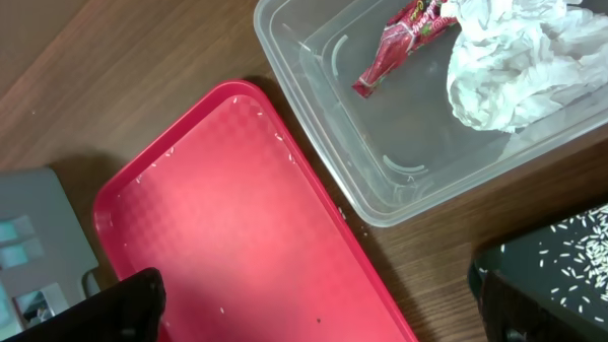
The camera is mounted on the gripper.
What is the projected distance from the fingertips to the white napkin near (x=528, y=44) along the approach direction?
198mm.

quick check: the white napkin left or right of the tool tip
Right.

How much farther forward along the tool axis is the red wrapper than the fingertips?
233mm.

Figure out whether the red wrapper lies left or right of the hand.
Right.

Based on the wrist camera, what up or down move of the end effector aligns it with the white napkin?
Up by 51mm.

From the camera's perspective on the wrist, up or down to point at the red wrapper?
Up.

